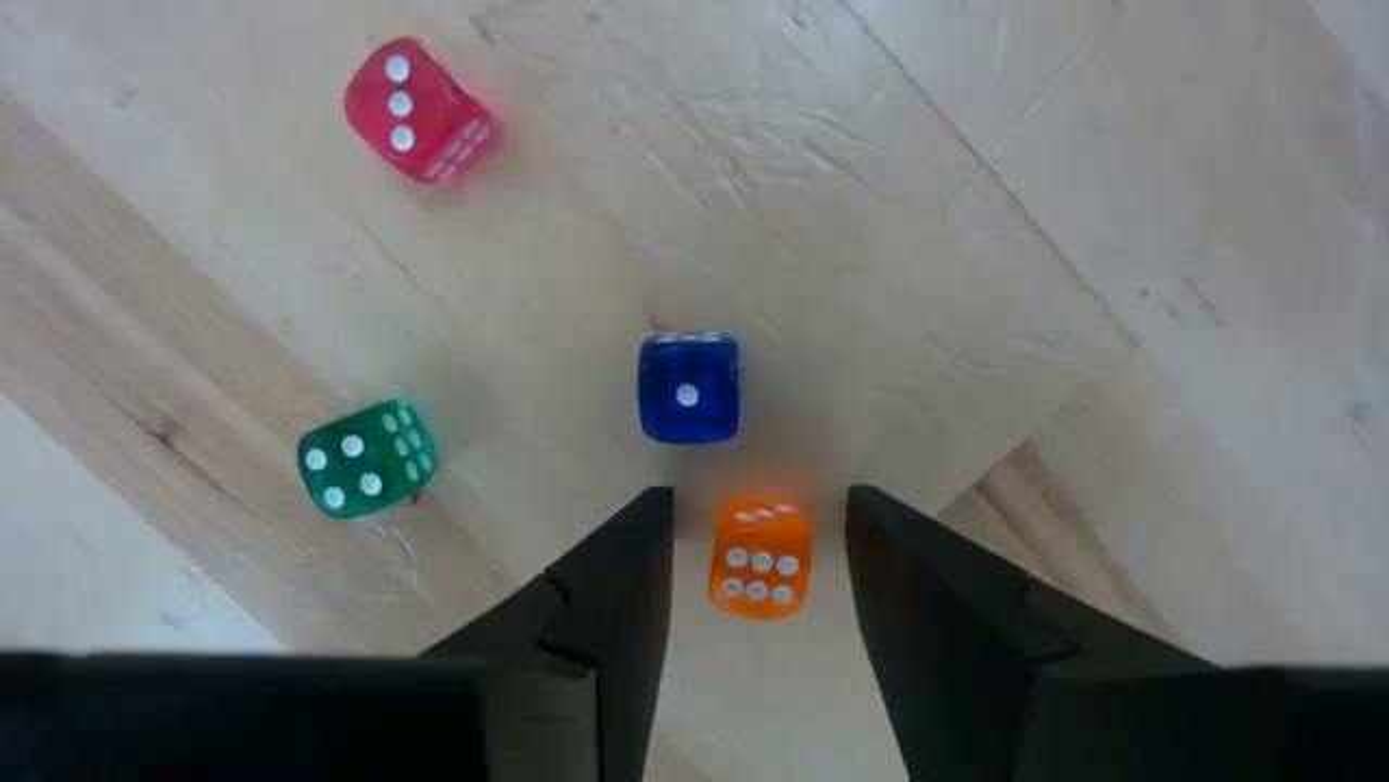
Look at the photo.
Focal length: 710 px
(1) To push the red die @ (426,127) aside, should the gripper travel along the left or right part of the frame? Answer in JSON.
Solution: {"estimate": "left"}
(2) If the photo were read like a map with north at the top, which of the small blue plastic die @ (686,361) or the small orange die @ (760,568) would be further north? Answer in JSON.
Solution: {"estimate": "the small blue plastic die"}
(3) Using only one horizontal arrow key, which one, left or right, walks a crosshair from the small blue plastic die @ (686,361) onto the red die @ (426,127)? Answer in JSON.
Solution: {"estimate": "left"}
